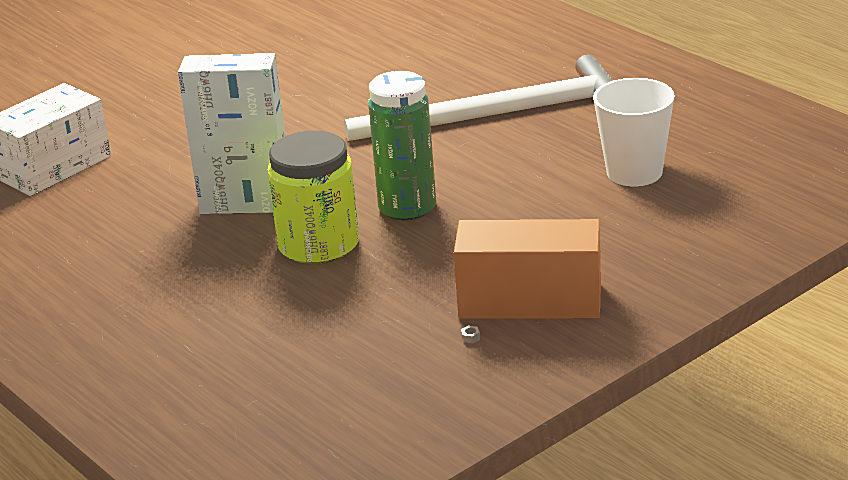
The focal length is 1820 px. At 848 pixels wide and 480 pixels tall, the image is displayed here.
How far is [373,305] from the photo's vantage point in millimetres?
1766

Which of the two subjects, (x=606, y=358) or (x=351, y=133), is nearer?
(x=606, y=358)

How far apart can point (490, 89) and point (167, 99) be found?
387 mm

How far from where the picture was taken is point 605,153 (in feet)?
6.313

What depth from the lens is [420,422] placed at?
1602 millimetres

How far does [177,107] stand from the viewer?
2.158 m

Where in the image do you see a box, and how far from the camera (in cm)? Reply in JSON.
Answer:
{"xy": [51, 138], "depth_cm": 199.4}

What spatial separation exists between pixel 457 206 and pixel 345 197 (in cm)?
15.4

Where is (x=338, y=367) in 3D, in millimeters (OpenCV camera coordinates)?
(-79, 118, 1682)

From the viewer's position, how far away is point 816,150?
196.4 centimetres

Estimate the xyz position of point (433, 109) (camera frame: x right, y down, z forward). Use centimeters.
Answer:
(1.1, -14.7, 205.7)

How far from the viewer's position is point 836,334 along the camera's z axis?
2.772 metres

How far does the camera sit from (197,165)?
1.907 m

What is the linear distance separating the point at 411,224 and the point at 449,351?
9.29 inches

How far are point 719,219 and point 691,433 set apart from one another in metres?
0.796

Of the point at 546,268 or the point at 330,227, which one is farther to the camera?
the point at 330,227

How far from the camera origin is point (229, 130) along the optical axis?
74.11 inches

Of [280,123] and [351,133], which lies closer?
[280,123]
